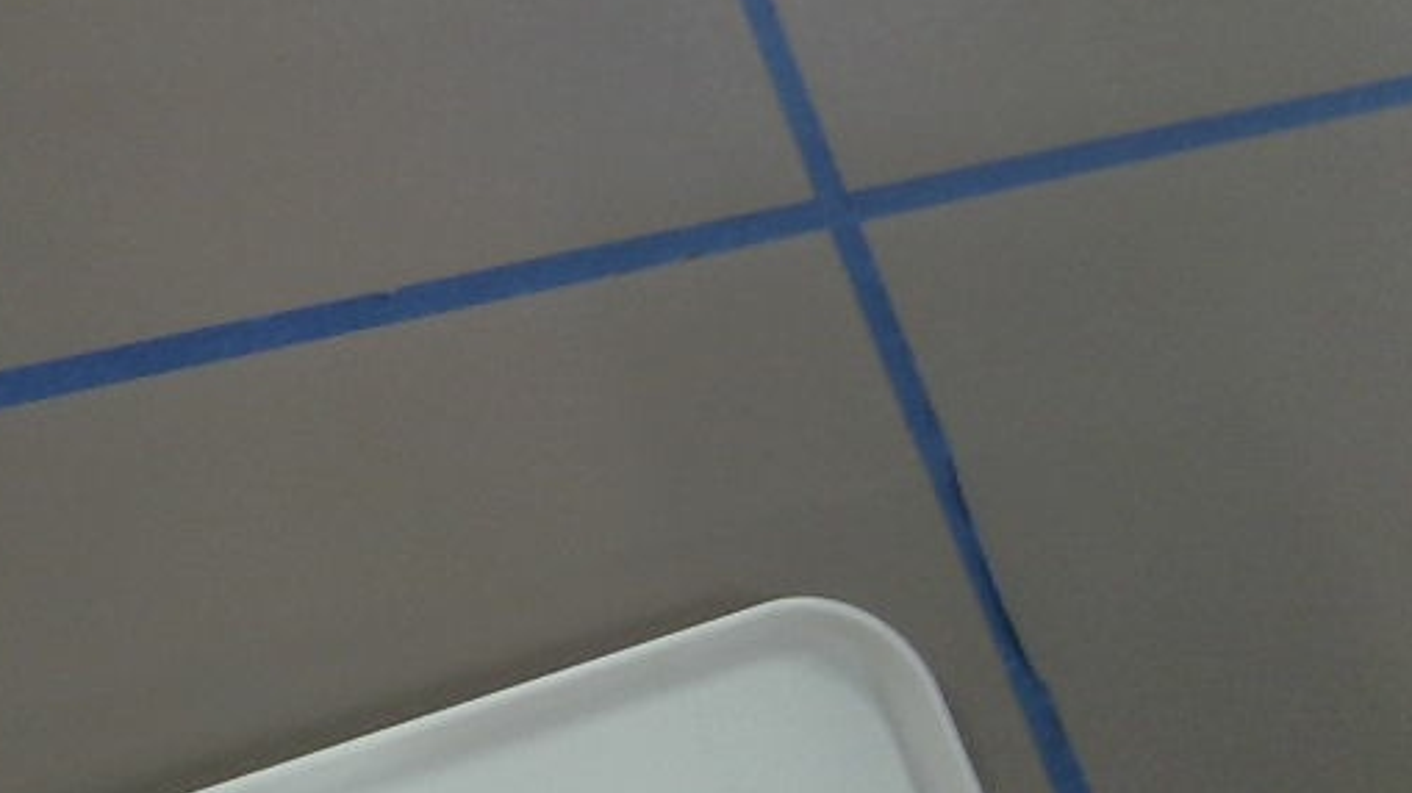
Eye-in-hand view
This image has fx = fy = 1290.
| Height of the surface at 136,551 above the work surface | 0mm |
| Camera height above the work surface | 320mm |
